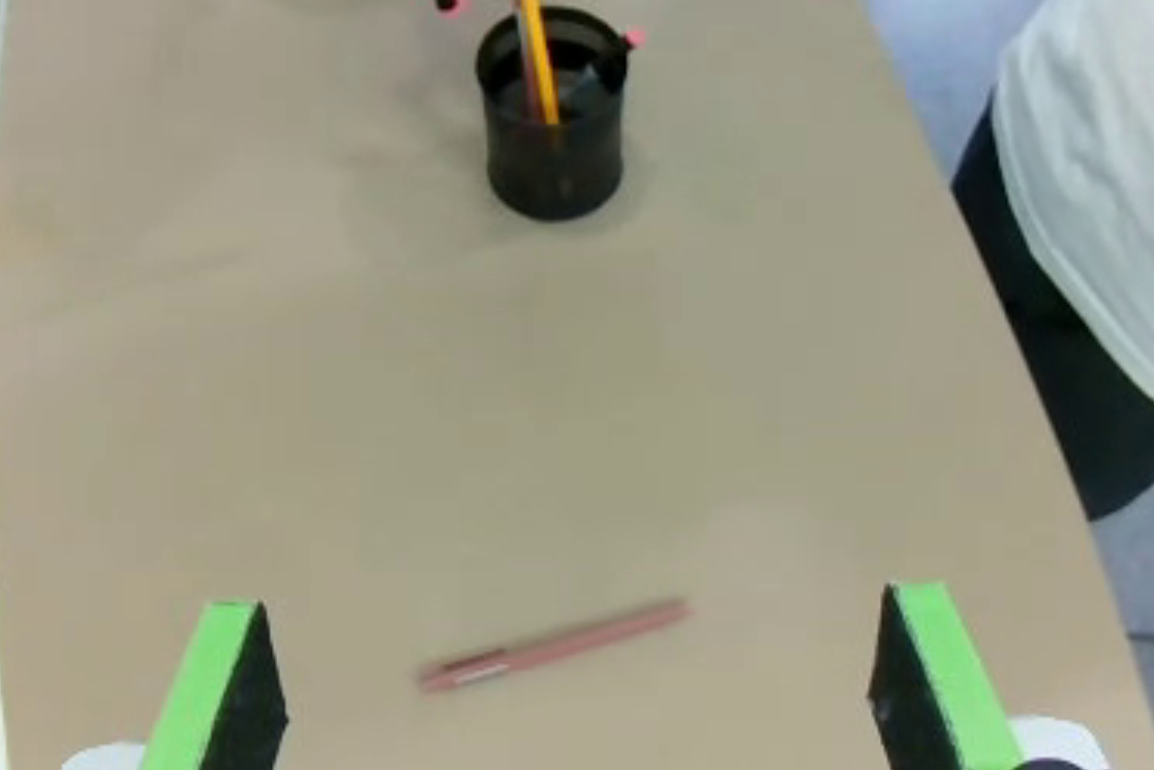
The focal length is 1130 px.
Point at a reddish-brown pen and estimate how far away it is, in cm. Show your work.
Pixel: (556, 647)
Opposite edges: (420, 682), (686, 608)
Apparent size = √((686 - 420)² + (682 - 608)²) = 276 px
Actual size ≈ 13.9 cm
Depth = focal length · actual size / apparent size = 1130 · 13.9 / 276 = 56.9 cm
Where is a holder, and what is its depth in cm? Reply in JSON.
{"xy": [566, 135], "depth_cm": 59.4}
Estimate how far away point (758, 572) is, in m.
0.57
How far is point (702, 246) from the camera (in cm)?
65.5
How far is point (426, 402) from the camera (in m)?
0.61
